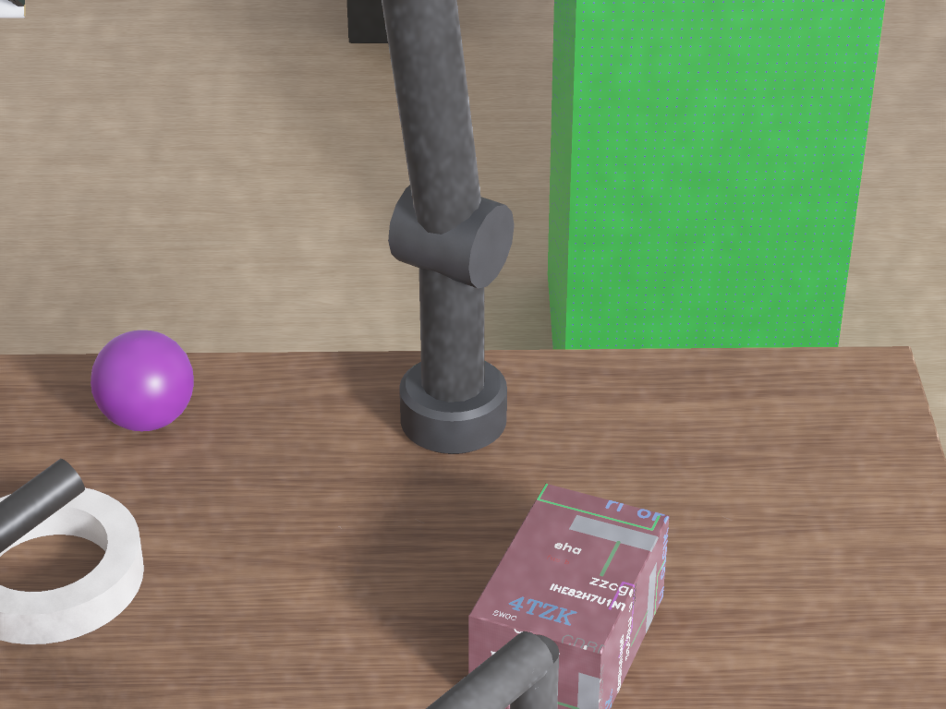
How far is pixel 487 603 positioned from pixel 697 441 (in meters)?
0.27

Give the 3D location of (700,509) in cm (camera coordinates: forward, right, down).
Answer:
(124.0, 14.4, 9.8)

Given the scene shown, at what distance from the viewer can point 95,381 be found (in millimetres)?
1273

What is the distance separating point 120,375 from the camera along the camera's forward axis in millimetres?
1261

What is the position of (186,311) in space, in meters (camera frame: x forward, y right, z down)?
(2.769, -0.404, -0.060)

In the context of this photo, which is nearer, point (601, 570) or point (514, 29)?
point (601, 570)

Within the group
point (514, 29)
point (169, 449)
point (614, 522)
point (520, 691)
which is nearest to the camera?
point (520, 691)

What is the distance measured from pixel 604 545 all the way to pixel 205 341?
166.2 cm

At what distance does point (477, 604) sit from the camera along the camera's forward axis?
1.08m

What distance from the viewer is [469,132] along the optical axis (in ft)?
3.78

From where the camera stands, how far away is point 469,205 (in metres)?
1.18

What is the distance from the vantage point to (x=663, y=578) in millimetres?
1164

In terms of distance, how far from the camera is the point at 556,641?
1.06 metres

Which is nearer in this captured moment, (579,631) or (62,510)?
(579,631)

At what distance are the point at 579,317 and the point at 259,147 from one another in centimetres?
94.8

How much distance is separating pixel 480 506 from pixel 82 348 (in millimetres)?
1558

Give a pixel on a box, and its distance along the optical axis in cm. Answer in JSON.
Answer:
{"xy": [576, 591], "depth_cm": 108.6}

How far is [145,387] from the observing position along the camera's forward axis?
126.0 cm
